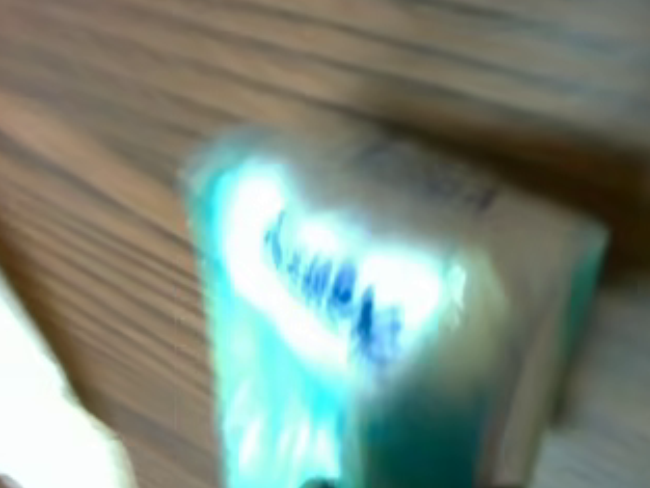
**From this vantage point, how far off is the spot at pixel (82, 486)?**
8.1 inches

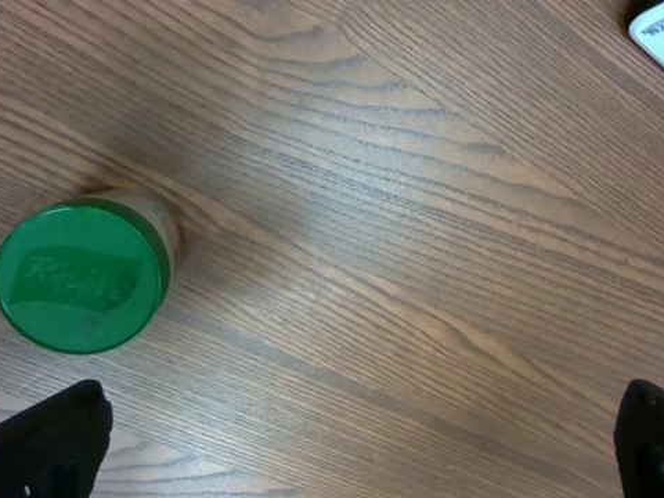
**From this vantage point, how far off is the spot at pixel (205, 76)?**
10.2 inches

